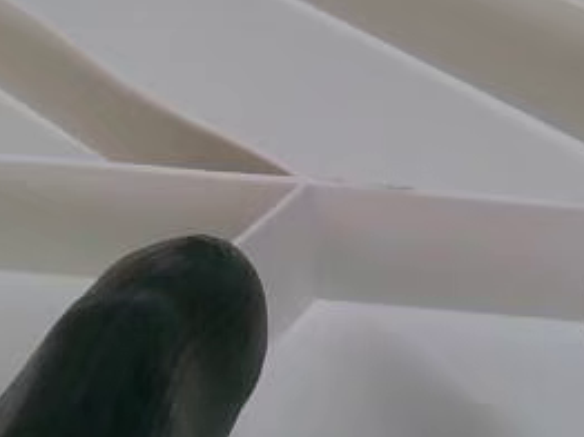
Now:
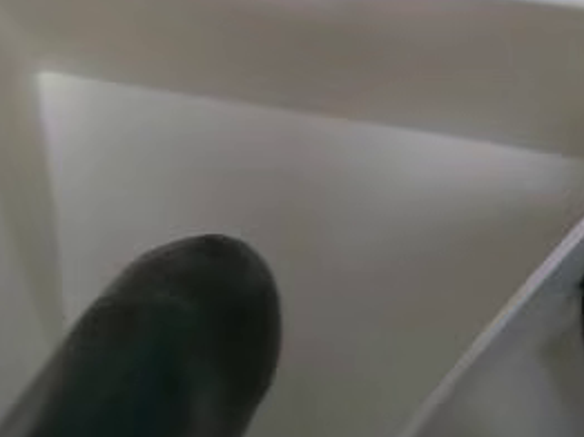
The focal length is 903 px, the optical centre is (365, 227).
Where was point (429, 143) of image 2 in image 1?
hidden
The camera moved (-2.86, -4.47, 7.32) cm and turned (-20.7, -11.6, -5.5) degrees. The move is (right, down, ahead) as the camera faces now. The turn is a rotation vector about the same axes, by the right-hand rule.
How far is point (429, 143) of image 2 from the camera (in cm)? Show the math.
Match in image 1: hidden, so can't triangulate
Depth ≈ 12.0 cm
